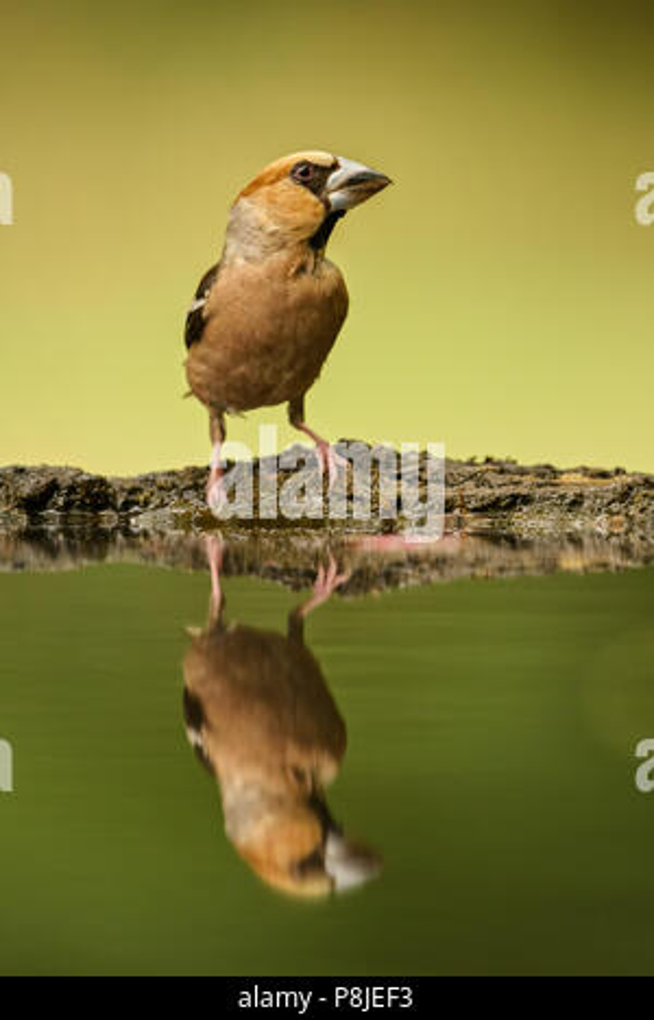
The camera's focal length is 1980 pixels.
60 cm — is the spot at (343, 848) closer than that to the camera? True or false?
true

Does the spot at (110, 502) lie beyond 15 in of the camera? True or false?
true

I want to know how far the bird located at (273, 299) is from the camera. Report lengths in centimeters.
66.2 cm

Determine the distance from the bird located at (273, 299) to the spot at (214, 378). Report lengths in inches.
1.5 in

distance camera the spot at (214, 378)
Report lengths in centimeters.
68.4 cm

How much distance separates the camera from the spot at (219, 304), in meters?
0.672 m

